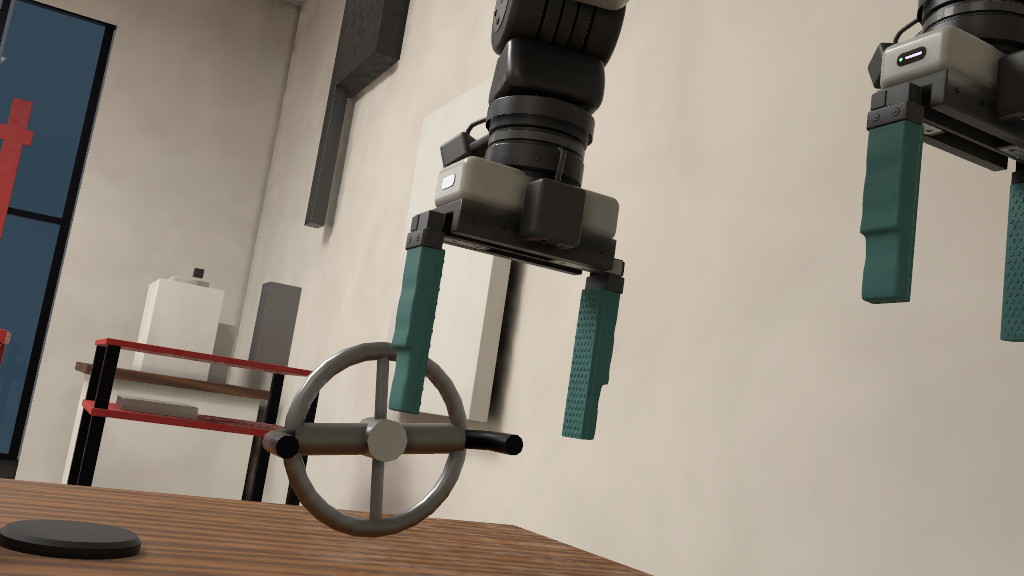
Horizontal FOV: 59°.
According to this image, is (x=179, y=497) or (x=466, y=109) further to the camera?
(x=466, y=109)

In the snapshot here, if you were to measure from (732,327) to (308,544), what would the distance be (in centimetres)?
84.1

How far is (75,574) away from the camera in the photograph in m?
0.623

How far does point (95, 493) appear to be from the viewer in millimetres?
1018

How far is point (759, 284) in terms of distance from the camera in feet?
4.746

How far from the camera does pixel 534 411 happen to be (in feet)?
6.555

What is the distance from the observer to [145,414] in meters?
2.173

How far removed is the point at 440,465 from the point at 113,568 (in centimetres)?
174.0

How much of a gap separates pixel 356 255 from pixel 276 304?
0.927 metres

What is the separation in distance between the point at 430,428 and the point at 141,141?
4770mm

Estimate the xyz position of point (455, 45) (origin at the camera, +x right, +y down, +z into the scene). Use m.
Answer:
(-0.183, -0.787, 2.917)

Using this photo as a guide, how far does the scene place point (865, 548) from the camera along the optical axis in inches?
46.17

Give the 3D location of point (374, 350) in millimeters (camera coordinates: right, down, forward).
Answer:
(-106, 48, 690)

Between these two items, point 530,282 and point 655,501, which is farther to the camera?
point 530,282

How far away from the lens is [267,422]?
2.704m

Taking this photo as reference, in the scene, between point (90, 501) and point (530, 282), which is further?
point (530, 282)

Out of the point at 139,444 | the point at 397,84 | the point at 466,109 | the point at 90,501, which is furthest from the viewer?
the point at 139,444

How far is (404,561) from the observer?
2.868 feet

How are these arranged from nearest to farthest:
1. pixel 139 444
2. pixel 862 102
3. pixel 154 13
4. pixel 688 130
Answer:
pixel 862 102 < pixel 688 130 < pixel 139 444 < pixel 154 13

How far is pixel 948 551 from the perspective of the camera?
3.513ft

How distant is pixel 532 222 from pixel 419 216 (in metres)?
0.069

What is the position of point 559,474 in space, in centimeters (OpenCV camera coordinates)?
(9.8, 38.5, 185.6)

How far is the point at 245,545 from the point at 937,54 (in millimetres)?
693
